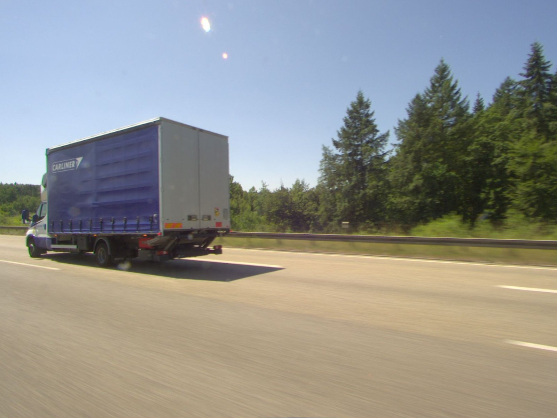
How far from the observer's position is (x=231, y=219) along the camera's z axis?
382 inches

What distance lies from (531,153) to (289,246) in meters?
36.9

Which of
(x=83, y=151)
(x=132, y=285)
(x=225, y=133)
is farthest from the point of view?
(x=83, y=151)

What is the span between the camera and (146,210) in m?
9.42

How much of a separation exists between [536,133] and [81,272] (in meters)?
53.8

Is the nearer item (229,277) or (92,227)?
(229,277)

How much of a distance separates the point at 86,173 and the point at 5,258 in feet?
15.1

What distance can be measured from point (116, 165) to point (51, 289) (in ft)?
13.6

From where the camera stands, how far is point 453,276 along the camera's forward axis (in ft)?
28.2

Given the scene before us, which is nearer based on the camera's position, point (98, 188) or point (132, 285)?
point (132, 285)

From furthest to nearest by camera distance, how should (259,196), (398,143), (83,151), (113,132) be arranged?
(259,196), (398,143), (83,151), (113,132)

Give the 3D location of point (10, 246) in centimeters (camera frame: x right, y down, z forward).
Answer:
(-1369, 183, 1822)

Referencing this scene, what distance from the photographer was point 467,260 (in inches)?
464

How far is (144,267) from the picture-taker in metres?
10.3

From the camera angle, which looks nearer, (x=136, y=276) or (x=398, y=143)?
(x=136, y=276)

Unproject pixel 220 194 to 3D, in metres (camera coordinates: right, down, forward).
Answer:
(-1.57, -0.38, 9.44)

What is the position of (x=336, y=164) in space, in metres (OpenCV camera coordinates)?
(9.16, -6.69, 53.49)

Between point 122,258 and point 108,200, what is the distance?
172cm

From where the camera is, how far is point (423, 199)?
44.0 meters

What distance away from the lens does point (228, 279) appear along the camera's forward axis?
8282 millimetres

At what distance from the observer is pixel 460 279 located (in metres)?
8.02

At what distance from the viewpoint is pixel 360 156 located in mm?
54002

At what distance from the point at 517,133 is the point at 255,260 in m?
56.9
